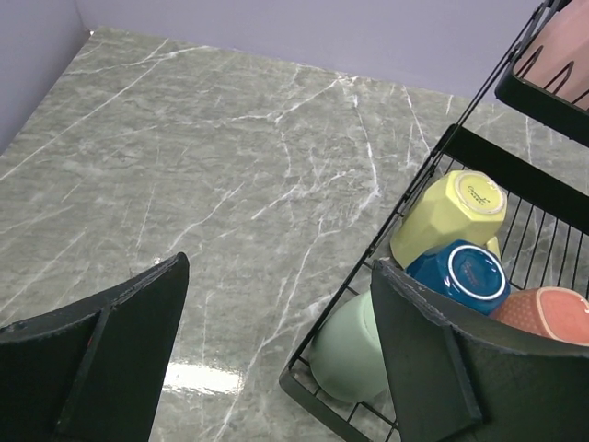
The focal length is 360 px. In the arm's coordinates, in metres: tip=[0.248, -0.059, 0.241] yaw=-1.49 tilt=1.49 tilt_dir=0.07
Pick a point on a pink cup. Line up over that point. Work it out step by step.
Pink cup: pixel (548, 312)
Where the gripper would land: (241, 380)
Offset right in the image ≈ 0.227 m
Offset up in the image ≈ 0.033 m
Image right, in the arm's axes = (cos(yaw), sin(yaw)) = (cos(-1.49), sin(-1.49)) = (0.081, -0.997)
Image up, in the arm's axes = (-sin(yaw), cos(yaw)) = (0.997, 0.081)
Move = offset right × image right + offset up × image up = 0.227 × (0.081, -0.997) + 0.033 × (0.997, 0.081) = (0.051, -0.224) m
Goal = tip + move = (0.248, -0.059) + (0.051, -0.224) = (0.299, -0.283) m
Distance to move = √(0.051² + (-0.224)²) = 0.230 m
Lined up before moving (within 0.02 m)? 0.230 ≥ 0.02, so no
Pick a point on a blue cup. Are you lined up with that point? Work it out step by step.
Blue cup: pixel (458, 271)
Where the gripper would land: (241, 380)
Offset right in the image ≈ 0.153 m
Offset up in the image ≈ 0.059 m
Image right, in the arm's axes = (cos(yaw), sin(yaw)) = (cos(-1.49), sin(-1.49)) = (0.081, -0.997)
Image up, in the arm's axes = (-sin(yaw), cos(yaw)) = (0.997, 0.081)
Move = offset right × image right + offset up × image up = 0.153 × (0.081, -0.997) + 0.059 × (0.997, 0.081) = (0.071, -0.148) m
Goal = tip + move = (0.248, -0.059) + (0.071, -0.148) = (0.319, -0.207) m
Distance to move = √(0.071² + (-0.148)²) = 0.164 m
Lined up (within 0.02 m)? 0.164 ≥ 0.02, so no
